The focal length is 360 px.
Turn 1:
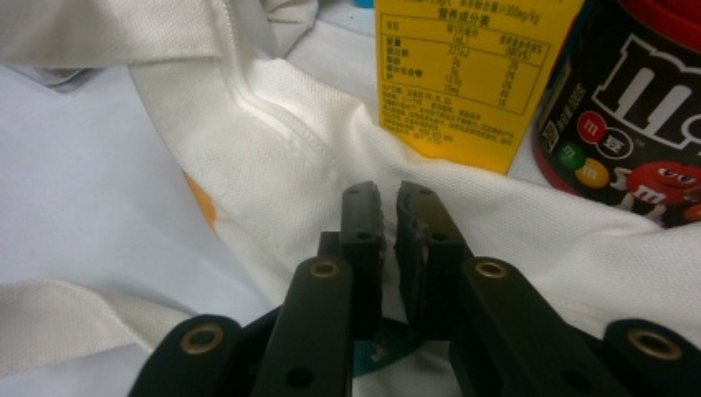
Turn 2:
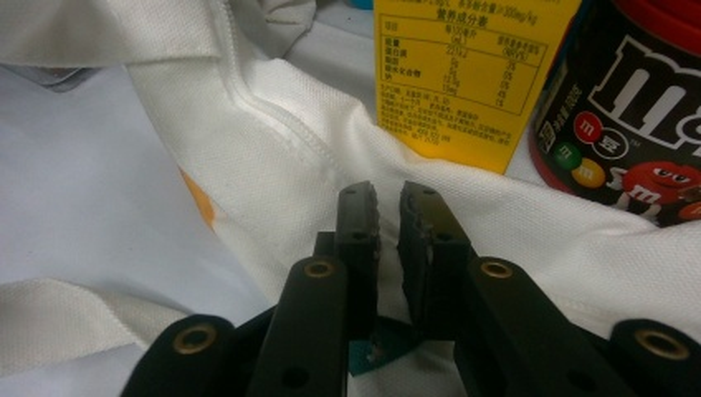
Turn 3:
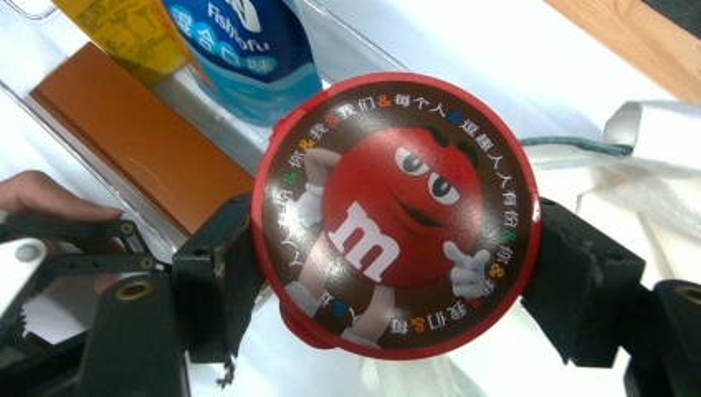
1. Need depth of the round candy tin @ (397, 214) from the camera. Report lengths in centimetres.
Roughly 8.2 centimetres.
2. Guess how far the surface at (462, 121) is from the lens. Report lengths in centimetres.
Roughly 8.1 centimetres.
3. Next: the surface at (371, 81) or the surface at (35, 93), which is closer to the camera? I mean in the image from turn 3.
The surface at (371, 81).
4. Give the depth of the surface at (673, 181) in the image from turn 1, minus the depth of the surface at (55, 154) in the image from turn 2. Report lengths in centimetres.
-6.3 centimetres.
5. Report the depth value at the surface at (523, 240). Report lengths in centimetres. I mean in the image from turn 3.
Roughly 8.1 centimetres.
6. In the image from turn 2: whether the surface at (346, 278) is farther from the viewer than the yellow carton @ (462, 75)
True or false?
False.
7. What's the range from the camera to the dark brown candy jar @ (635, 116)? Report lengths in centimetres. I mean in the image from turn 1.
Roughly 8.8 centimetres.
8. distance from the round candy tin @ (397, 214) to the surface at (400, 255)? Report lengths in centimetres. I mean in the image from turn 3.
Roughly 0.9 centimetres.
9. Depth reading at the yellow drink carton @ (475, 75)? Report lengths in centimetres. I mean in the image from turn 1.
Roughly 8.5 centimetres.
